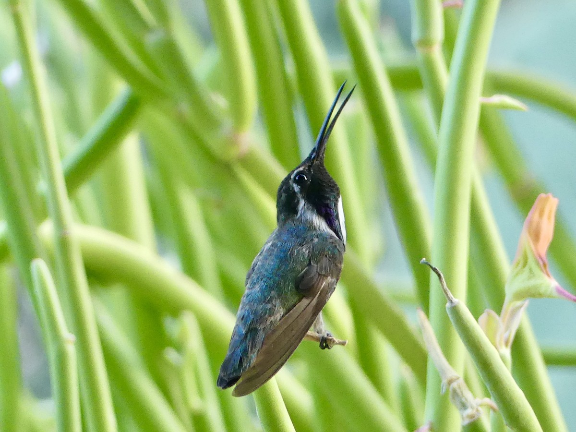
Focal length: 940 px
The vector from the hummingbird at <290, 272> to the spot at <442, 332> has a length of 0.044 m.
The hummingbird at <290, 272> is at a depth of 0.245 m.
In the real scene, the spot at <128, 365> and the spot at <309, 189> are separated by 0.138 m, point to point.
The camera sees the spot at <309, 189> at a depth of 0.244 m.
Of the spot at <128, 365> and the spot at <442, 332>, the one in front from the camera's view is the spot at <442, 332>.
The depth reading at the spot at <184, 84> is 0.314 m.
